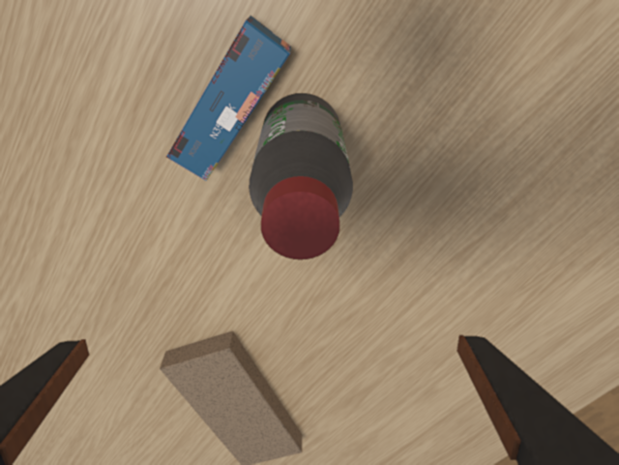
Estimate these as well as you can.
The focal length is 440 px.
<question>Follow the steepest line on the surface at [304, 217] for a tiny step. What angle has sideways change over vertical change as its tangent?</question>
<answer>Approx. 90 degrees.</answer>
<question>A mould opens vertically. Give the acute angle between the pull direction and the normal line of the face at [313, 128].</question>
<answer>Approx. 90 degrees.</answer>
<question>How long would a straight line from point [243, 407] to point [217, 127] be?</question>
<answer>Approx. 0.235 m.</answer>
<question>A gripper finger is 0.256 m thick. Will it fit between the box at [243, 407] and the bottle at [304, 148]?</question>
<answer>No.</answer>
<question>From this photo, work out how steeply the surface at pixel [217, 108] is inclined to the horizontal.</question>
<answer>Approx. 0 degrees.</answer>
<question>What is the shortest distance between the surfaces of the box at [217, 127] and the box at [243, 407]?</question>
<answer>Approx. 0.136 m.</answer>
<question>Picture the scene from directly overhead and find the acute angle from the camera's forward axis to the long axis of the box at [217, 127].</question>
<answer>Approx. 37 degrees.</answer>
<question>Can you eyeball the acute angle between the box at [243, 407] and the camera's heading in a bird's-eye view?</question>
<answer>Approx. 21 degrees.</answer>
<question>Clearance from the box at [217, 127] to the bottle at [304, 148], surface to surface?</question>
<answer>Approx. 0.009 m.</answer>
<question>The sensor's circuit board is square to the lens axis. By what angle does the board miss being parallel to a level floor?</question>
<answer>Approx. 32 degrees.</answer>
